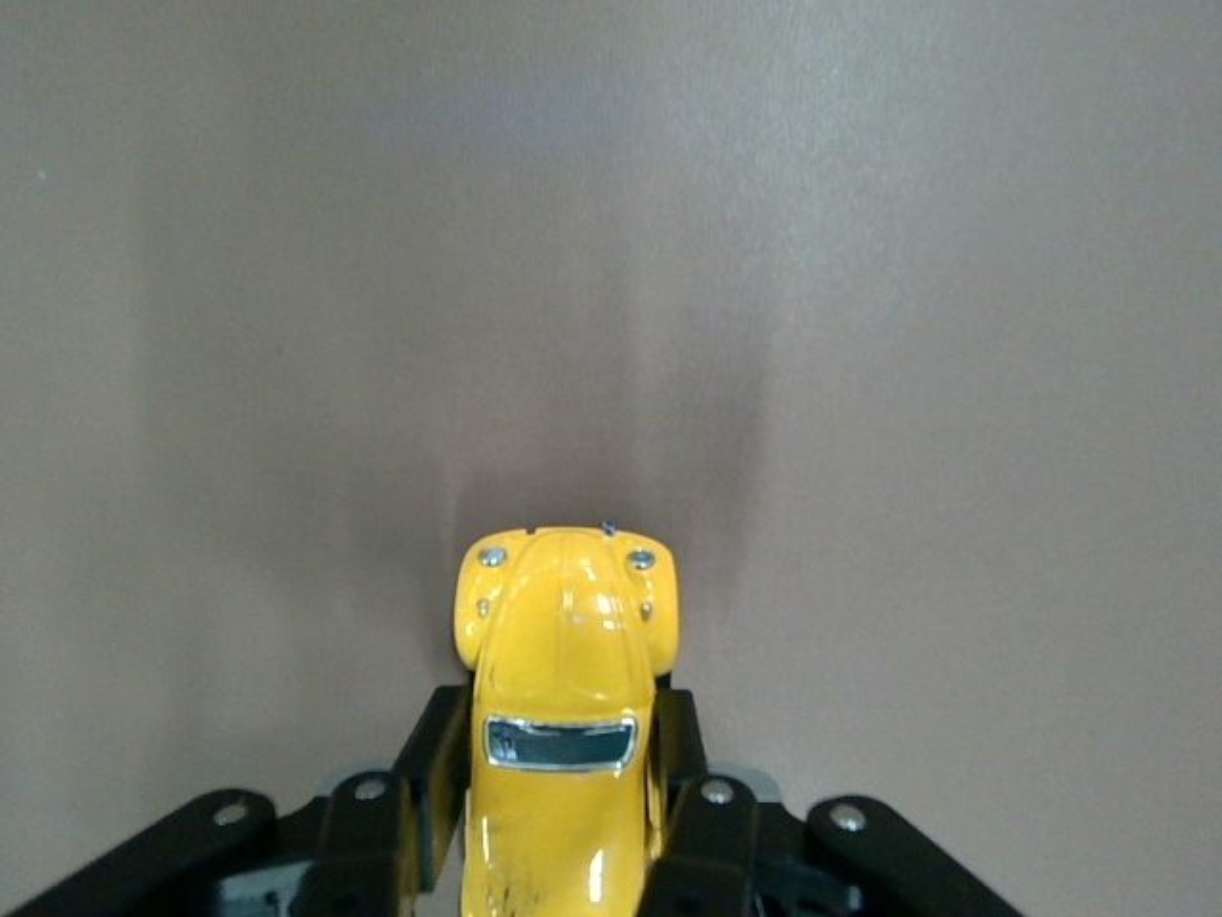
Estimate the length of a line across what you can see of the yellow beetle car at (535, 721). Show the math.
True size ~ 3.3 cm
Edge pixels: (472, 721), (652, 721)
Size in pixels = 652 - 472 = 180 px
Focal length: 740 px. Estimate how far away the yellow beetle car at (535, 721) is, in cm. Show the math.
Depth = focal length * true size / size in pixels = 740 * 3.3 / 180 = 13.6 cm
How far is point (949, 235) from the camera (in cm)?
16.4
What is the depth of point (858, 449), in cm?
16.9
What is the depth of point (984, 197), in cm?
16.4
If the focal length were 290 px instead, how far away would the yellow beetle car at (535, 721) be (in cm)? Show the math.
Depth = focal length * true size / size in pixels = 290 * 3.3 / 180 = 5.3 cm
